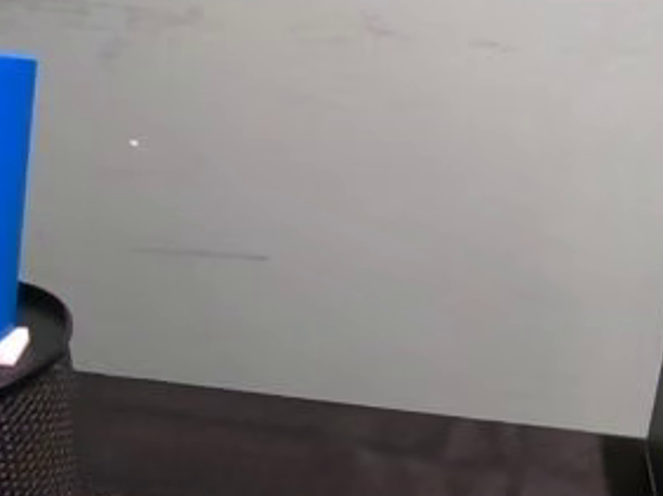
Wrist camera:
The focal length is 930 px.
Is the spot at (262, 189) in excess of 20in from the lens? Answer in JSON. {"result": true}
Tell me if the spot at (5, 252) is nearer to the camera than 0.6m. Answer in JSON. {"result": true}
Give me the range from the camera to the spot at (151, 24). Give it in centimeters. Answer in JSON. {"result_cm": 69.4}
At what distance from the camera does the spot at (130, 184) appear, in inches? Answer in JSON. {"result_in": 29.1}
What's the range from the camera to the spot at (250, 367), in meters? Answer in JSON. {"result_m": 0.780}
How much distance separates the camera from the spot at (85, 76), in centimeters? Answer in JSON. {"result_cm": 71.5}
